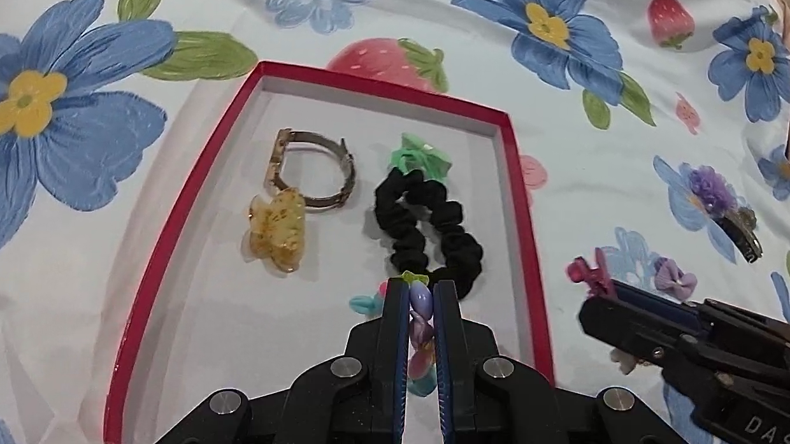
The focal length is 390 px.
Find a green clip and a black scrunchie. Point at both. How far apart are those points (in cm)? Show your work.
Green clip: pixel (422, 158), depth: about 27.6 cm
Black scrunchie: pixel (422, 229), depth: about 24.9 cm
Offset across the image: about 4.7 cm
Depth offset = 27.6 - 24.9 = 2.7 cm
Distance = sqrt(offset across the image^2 + depth offset^2) = sqrt(4.7^2 + 2.7^2) = 5.4 cm
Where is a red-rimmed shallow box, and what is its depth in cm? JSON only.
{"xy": [522, 220], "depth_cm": 25.7}
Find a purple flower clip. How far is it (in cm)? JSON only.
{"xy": [718, 197], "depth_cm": 41.4}
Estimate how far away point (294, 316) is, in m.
0.197
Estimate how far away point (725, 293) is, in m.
0.328
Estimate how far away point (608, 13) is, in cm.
54.2
